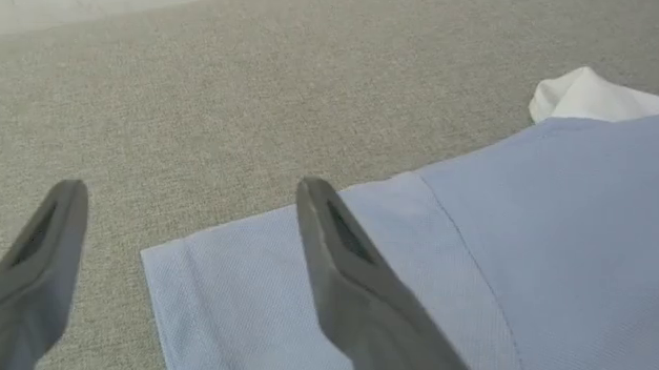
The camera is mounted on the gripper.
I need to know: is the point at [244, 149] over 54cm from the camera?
No.
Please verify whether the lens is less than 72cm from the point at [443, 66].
Yes.
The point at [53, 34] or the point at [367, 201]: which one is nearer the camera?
The point at [367, 201].
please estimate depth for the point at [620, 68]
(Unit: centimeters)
34.3cm.
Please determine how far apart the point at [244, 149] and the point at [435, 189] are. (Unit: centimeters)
9.5cm.
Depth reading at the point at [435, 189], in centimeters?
25.9cm.
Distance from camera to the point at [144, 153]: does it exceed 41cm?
No.
